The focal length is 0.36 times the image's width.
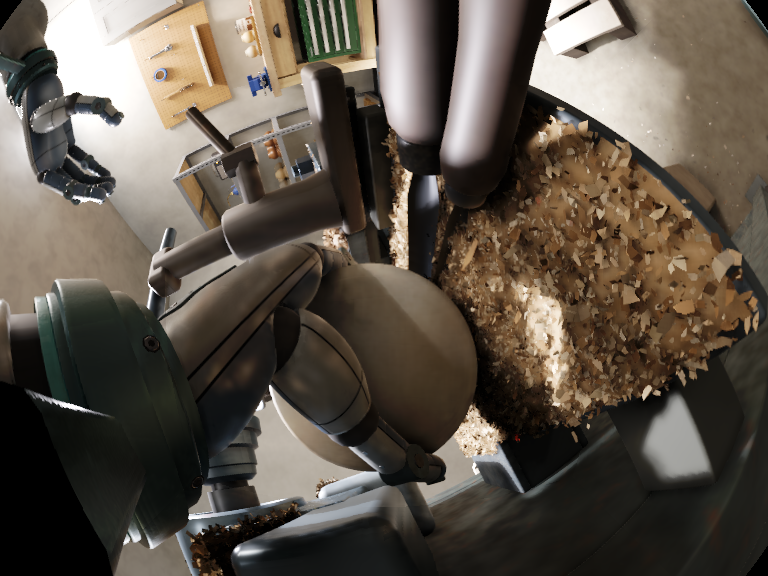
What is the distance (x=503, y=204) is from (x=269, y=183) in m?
2.765

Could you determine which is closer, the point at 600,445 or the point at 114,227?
the point at 600,445

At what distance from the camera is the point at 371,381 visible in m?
0.133

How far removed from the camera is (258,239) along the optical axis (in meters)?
0.180

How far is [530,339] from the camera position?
0.097 metres

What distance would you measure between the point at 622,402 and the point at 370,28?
2.058 meters

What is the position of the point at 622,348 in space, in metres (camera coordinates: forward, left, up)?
(0.054, -0.064, -0.016)

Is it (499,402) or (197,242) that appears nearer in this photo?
(499,402)

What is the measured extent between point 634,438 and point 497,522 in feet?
0.386

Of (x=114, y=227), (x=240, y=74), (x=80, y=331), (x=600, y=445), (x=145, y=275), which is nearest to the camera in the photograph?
(x=80, y=331)

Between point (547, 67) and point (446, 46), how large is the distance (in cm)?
106.8

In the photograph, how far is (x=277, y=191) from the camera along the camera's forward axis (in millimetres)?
183

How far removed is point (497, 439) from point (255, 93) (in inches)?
73.57

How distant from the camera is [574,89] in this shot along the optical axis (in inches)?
23.46

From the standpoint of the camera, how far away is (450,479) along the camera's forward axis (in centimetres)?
145.2

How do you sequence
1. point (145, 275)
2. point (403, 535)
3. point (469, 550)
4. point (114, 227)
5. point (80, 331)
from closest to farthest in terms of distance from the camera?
point (80, 331)
point (403, 535)
point (469, 550)
point (114, 227)
point (145, 275)

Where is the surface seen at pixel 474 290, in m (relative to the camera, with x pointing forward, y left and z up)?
(0.130, -0.044, -0.001)

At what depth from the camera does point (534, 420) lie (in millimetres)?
109

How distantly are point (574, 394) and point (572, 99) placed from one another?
3.375ft

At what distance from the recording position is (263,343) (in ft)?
0.223

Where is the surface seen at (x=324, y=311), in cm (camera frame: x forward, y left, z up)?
(14.2, 3.1, -1.2)

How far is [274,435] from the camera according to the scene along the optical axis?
167.3cm

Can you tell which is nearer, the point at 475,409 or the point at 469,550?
the point at 469,550
